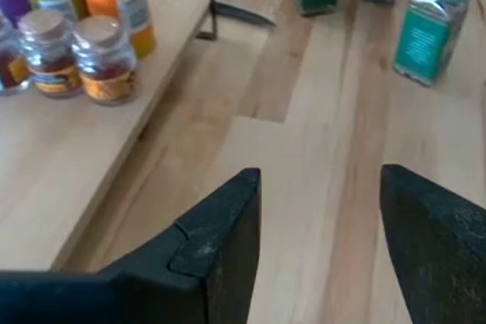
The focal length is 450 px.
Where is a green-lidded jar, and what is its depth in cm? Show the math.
Pixel: (441, 0)
Endpoints: (407, 11), (460, 28)
Size in pixels = √((460 - 407)² + (28 - 11)²) = 56 px
True size ≈ 4.8 cm
Distance from the camera = focal length × true size / size in pixels = 450 × 4.8 / 56 = 38.6 cm
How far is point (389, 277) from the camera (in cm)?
29.5
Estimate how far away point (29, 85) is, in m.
0.352
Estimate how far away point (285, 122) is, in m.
0.393
